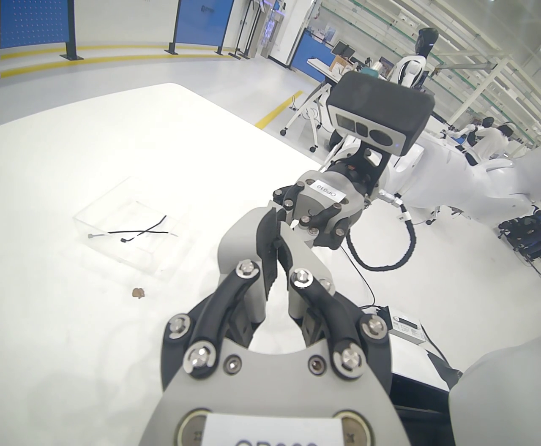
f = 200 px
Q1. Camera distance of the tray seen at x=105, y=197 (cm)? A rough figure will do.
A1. approximately 28 centimeters

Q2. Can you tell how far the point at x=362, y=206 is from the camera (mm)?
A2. approximately 203 millimeters

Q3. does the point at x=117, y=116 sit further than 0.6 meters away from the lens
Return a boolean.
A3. false

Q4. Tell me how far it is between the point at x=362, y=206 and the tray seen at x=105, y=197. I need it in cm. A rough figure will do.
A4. approximately 34 centimeters

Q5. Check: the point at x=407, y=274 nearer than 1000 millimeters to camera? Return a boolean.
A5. false

